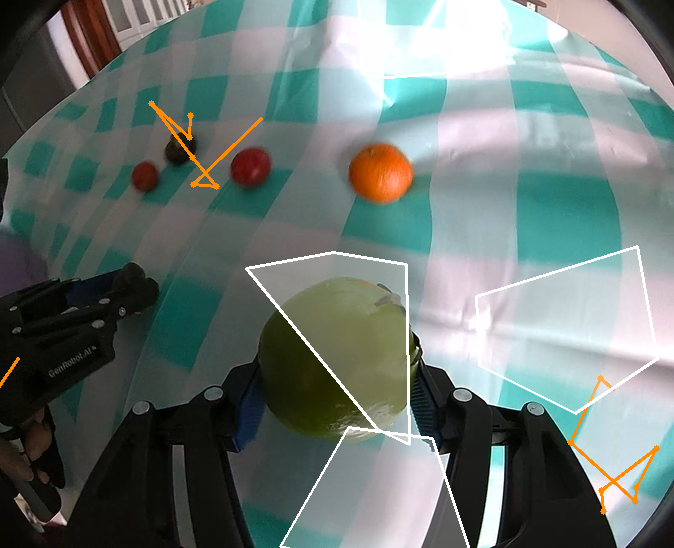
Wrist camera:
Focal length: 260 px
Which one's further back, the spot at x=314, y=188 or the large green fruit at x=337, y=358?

The spot at x=314, y=188.

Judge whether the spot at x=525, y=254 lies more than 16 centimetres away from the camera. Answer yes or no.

No.

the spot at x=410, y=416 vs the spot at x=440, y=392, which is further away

The spot at x=410, y=416.

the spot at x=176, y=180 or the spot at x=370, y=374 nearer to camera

The spot at x=370, y=374.

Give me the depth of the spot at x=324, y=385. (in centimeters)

7.1 centimetres.

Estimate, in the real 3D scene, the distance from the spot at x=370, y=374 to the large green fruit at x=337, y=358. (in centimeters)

1.0 centimetres.

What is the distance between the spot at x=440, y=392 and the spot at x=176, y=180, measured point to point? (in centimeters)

27.6 centimetres.

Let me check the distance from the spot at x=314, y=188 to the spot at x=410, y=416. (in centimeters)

16.0 centimetres.

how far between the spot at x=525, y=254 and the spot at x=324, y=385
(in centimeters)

10.6 centimetres.

